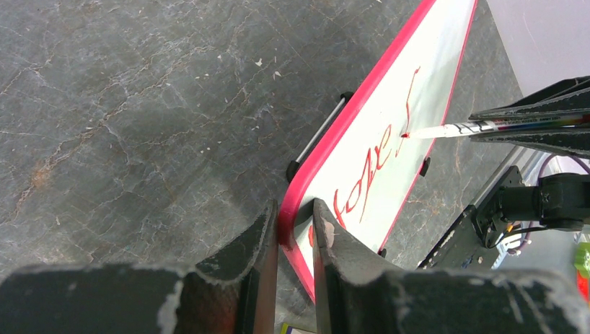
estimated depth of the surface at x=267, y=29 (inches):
14.5
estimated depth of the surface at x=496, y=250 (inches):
22.1
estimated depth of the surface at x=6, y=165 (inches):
9.3
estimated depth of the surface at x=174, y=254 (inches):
11.3
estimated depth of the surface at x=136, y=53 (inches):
11.5
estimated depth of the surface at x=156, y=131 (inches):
11.5
